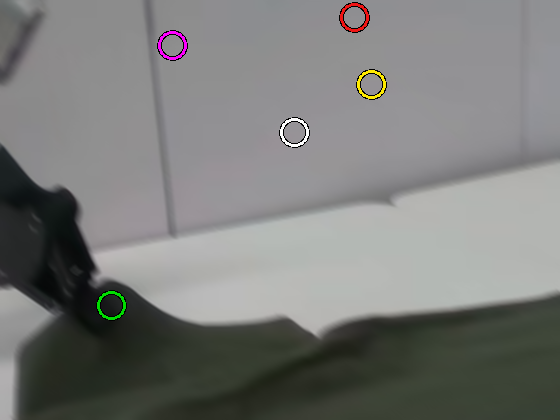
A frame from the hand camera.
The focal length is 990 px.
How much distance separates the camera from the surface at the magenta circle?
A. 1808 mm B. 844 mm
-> B
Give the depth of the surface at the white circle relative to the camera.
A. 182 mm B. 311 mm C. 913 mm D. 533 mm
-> C
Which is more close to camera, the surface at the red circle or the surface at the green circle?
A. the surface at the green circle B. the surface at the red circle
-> A
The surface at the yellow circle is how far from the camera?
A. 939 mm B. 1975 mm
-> A
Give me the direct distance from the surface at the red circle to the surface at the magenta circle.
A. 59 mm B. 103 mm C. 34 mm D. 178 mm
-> D
